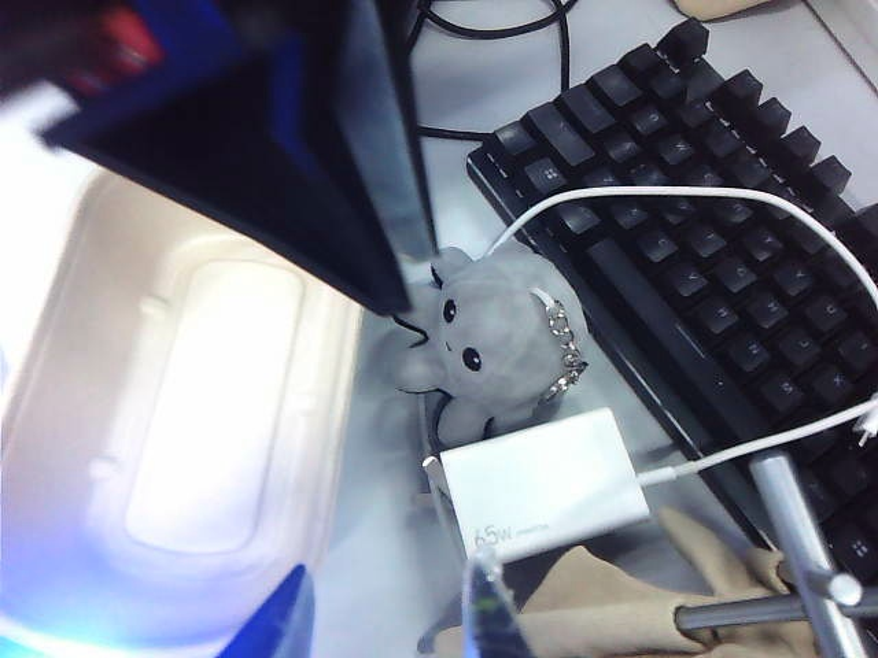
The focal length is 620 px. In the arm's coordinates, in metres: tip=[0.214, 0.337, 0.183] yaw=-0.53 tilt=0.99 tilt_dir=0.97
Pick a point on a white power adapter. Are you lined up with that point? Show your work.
White power adapter: at (535, 490)
Where the gripper would land, going straight down: (382, 596)
Gap right in the picture ≈ 0.052 m
Gap up in the picture ≈ 0.035 m
Picture right, in the arm's axes = (cos(yaw), sin(yaw)) = (cos(-0.53), sin(-0.53)) = (0.863, -0.506)
Picture up, in the arm's axes = (-sin(yaw), cos(yaw)) = (0.506, 0.863)
Move = gap right · picture right + gap up · picture up = 0.052 · (0.863, -0.506) + 0.035 · (0.506, 0.863) = (0.063, 0.004) m
Target = tip + move = (0.214, 0.337) + (0.063, 0.004) = (0.277, 0.341) m
Distance to move = √(0.063² + 0.004²) = 0.063 m
Lined up (within 0.02 m)? 0.063 ≥ 0.02, so no
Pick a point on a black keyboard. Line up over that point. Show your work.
Black keyboard: at (723, 309)
Where the gripper would land, going straight down: (382, 596)
Gap right in the picture ≈ 0.133 m
Gap up in the picture ≈ 0.111 m
Picture right, in the arm's axes = (cos(yaw), sin(yaw)) = (cos(-0.53), sin(-0.53)) = (0.863, -0.506)
Picture up, in the arm's axes = (-sin(yaw), cos(yaw)) = (0.506, 0.863)
Move = gap right · picture right + gap up · picture up = 0.133 · (0.863, -0.506) + 0.111 · (0.506, 0.863) = (0.171, 0.028) m
Target = tip + move = (0.214, 0.337) + (0.171, 0.028) = (0.385, 0.365) m
Distance to move = √(0.171² + 0.028²) = 0.173 m
Already lined up (within 0.02 m)? 0.173 ≥ 0.02, so no
